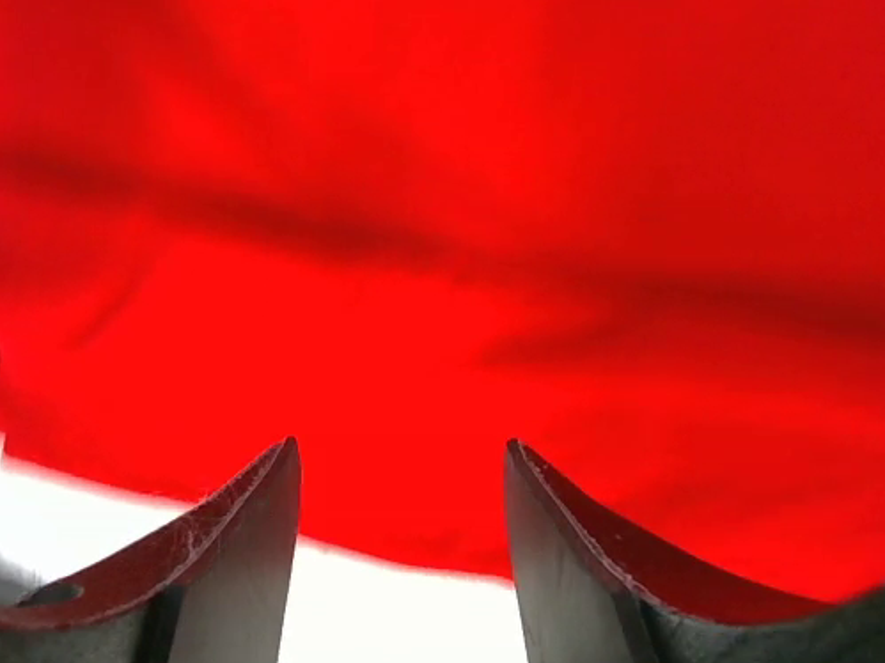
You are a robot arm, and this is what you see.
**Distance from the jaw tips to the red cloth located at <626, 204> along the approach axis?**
approximately 0.078 metres

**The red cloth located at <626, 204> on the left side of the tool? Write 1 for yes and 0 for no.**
0

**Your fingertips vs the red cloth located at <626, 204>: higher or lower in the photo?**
lower

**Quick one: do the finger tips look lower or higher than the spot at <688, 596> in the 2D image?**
higher

